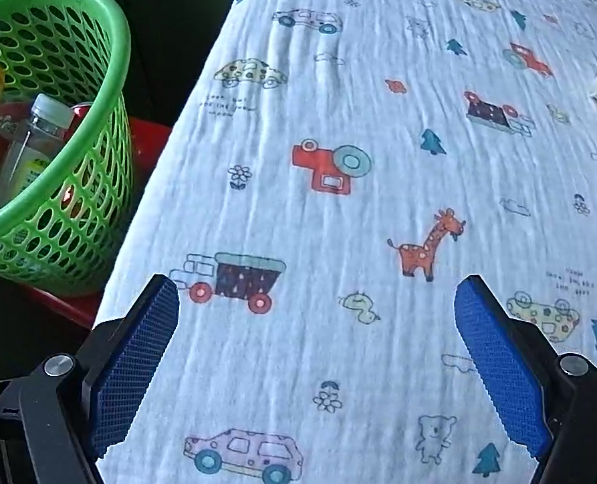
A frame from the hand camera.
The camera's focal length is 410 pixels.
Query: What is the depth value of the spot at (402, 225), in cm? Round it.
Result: 22 cm
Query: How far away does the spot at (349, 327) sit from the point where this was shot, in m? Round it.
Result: 0.20 m
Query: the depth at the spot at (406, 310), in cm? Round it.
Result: 20 cm
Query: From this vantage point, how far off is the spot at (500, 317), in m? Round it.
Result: 0.09 m
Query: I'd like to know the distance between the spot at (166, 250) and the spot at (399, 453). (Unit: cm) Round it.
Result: 15 cm
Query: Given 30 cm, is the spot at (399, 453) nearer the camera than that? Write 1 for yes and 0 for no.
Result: 1
